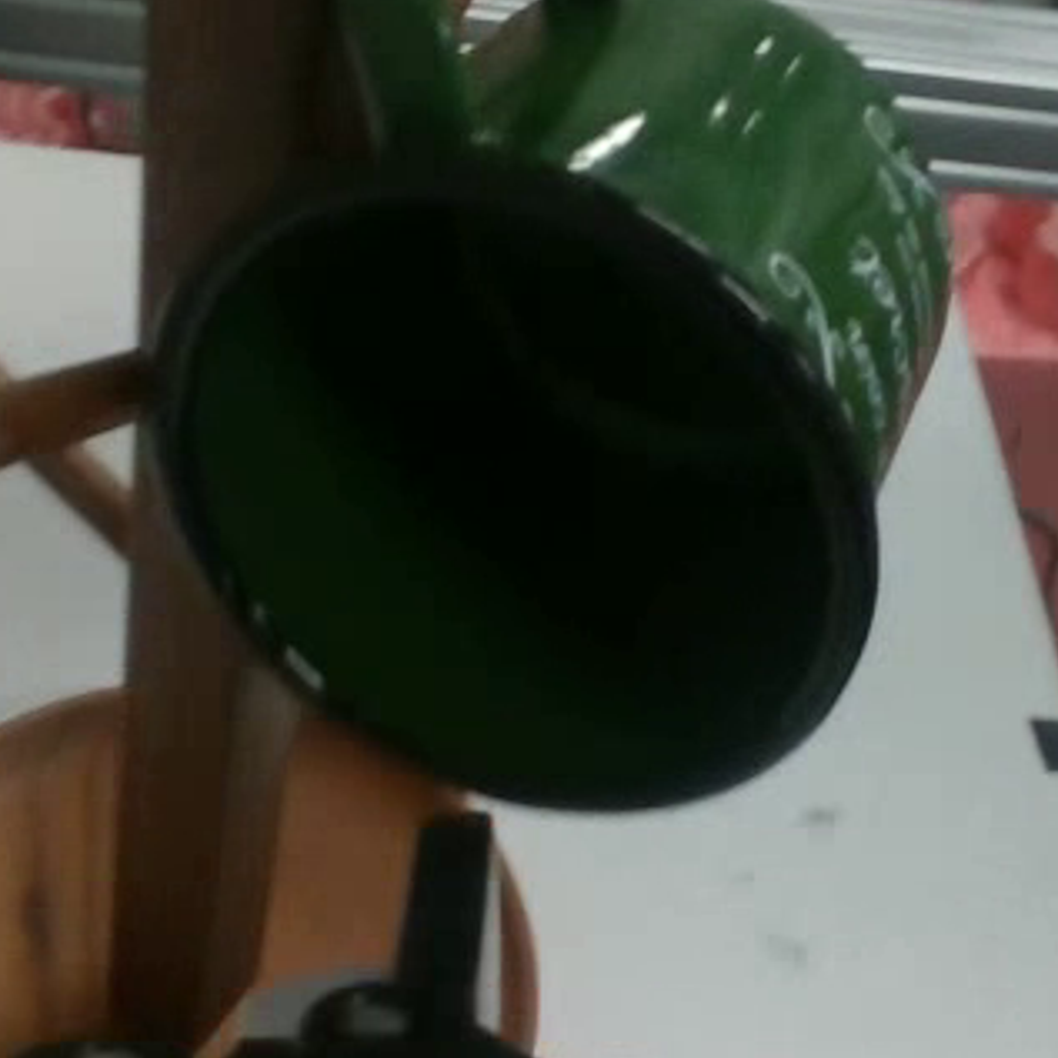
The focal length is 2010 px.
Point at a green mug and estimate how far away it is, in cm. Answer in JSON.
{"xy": [532, 408], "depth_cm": 31.9}
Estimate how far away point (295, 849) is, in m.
0.461
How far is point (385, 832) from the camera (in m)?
0.469
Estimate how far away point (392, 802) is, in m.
0.475
